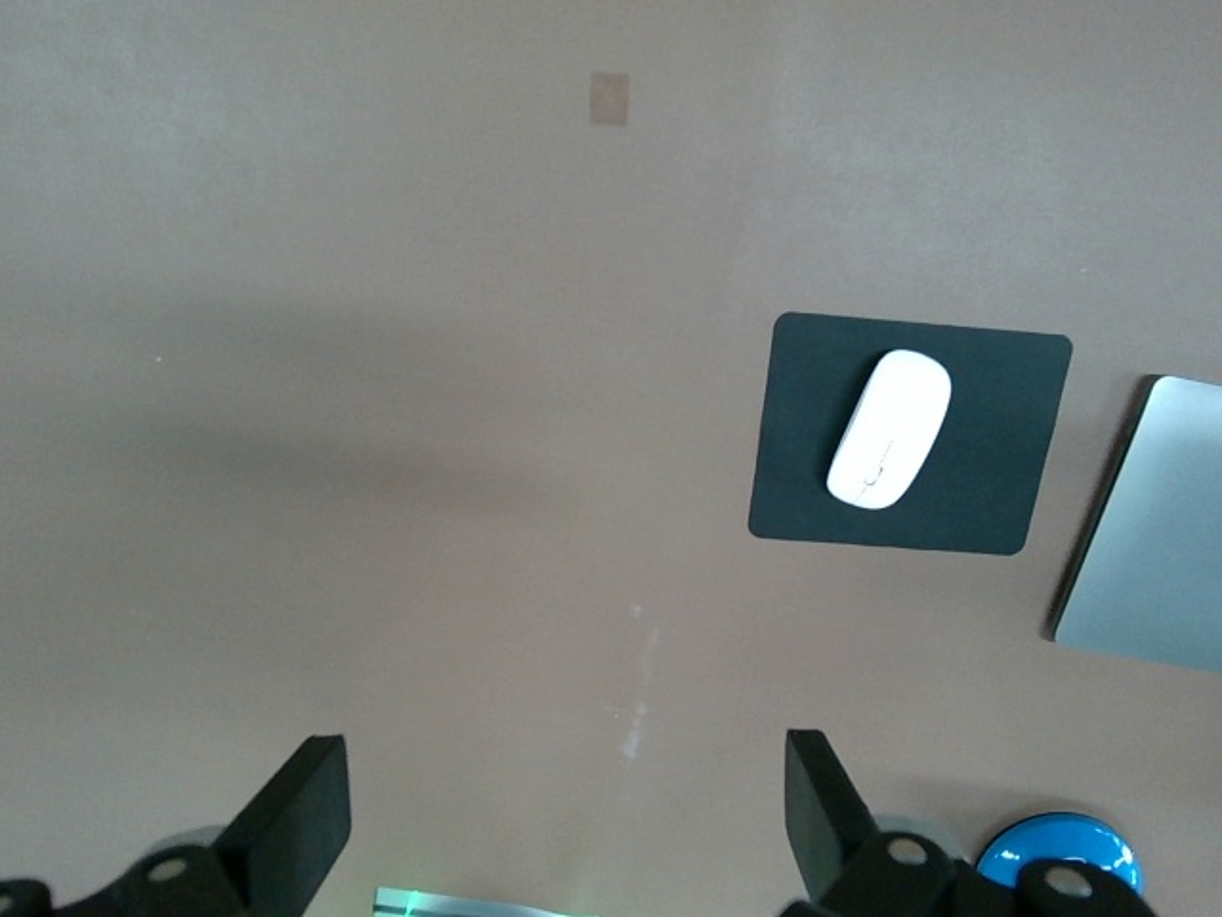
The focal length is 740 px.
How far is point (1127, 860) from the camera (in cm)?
60.9
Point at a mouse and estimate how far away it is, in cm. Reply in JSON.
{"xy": [888, 426], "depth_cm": 49.6}
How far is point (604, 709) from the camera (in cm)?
58.2
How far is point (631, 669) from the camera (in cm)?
57.2
